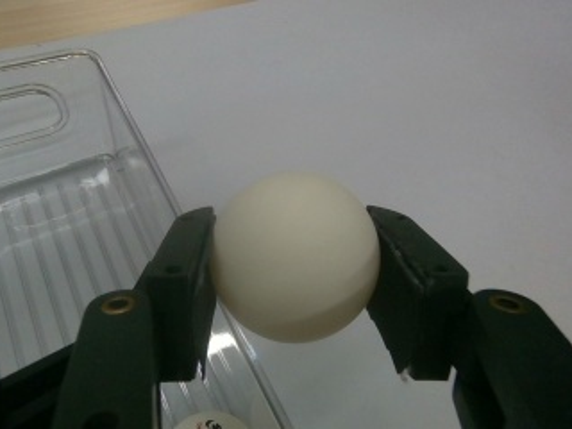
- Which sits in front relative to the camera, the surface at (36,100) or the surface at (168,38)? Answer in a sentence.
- It's the surface at (36,100).
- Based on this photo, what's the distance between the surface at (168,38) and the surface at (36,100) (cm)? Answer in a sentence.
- I get 14.6 centimeters.
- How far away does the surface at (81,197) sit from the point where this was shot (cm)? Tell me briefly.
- 21.3 centimeters from the camera.
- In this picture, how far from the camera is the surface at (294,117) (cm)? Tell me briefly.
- 28.1 centimeters or so.
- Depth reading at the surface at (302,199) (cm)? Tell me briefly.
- Roughly 7.4 centimeters from the viewpoint.
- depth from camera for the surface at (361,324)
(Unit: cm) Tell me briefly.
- 21.1 centimeters or so.
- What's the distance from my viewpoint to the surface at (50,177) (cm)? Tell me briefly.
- Depth: 21.6 centimeters.
